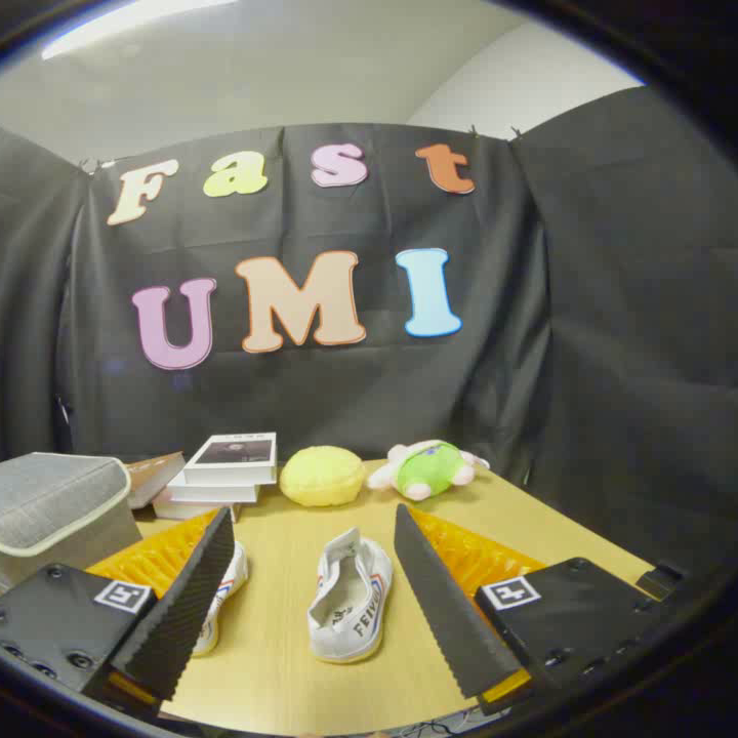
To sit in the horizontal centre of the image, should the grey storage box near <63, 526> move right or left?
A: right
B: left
A
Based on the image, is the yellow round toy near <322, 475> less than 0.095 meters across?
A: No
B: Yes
A
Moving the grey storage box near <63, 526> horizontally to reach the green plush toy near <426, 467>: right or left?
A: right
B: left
A
